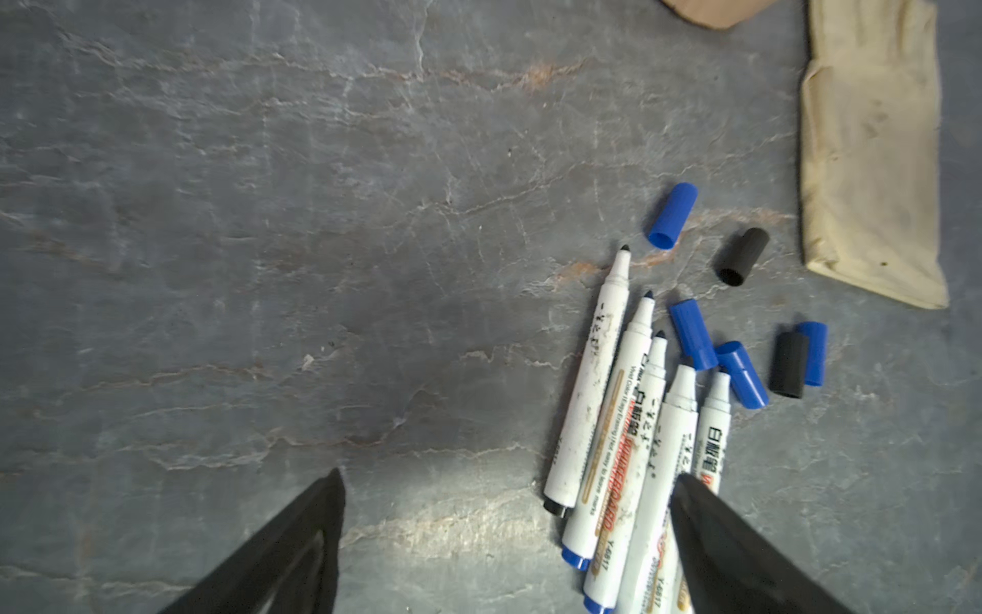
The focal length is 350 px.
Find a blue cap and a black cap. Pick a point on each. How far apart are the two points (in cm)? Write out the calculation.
Blue cap: pixel (670, 222), depth ≈ 18.3 cm
Black cap: pixel (744, 252), depth ≈ 19.5 cm
Offset across the image ≈ 5.0 cm
Depth offset = 19.5 − 18.3 = 1.2 cm
Total distance = √(offset across the image² + depth offset²) = √(5.0² + 1.2²) = 5.1 cm
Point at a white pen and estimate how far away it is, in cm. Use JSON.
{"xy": [567, 467], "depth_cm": 15.5}
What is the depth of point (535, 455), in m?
0.16
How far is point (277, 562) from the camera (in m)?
0.07
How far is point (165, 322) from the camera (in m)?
0.13
